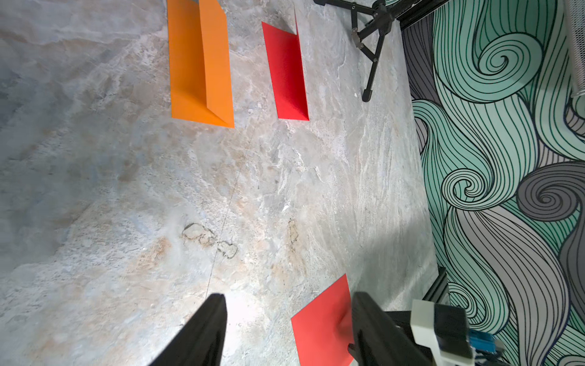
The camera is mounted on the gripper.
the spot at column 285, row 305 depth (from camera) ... 9.6in
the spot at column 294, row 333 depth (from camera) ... 9.8in
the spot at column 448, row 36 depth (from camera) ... 22.5in
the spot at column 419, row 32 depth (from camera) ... 24.2in
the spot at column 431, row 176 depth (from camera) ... 25.5in
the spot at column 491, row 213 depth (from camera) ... 21.9in
